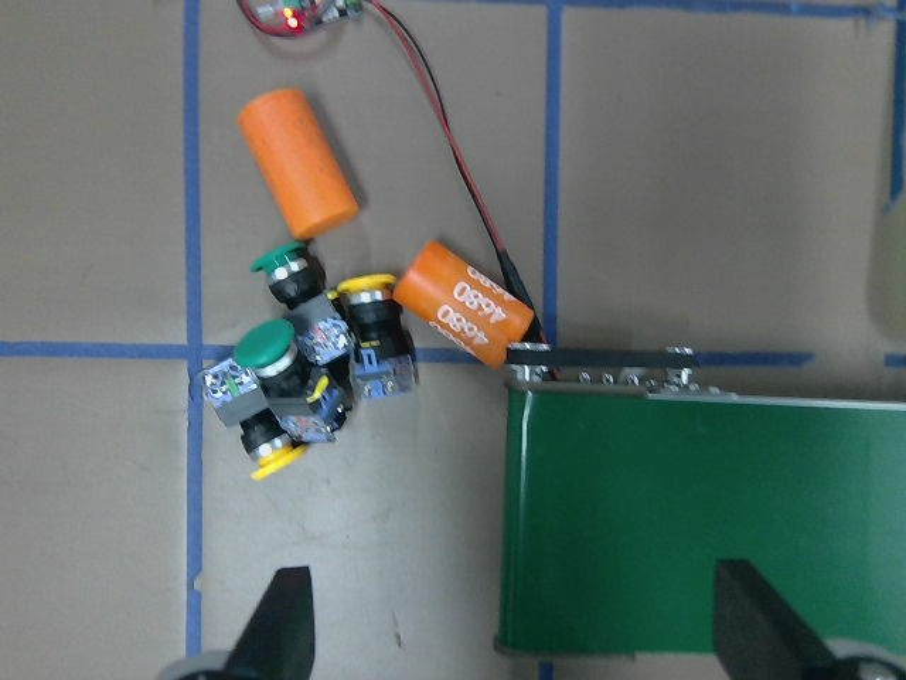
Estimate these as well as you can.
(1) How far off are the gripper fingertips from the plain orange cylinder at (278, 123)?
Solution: Around 321 mm.
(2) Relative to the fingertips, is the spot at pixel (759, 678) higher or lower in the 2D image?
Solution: Lower.
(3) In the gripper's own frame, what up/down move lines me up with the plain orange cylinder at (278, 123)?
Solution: 161 mm up.
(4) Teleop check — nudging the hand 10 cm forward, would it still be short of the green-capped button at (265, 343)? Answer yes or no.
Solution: Yes.
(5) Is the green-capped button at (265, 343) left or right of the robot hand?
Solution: Left.
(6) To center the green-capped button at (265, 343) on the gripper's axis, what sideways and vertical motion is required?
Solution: 125 mm left / 32 mm up.
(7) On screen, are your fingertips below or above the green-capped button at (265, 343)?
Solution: Below.
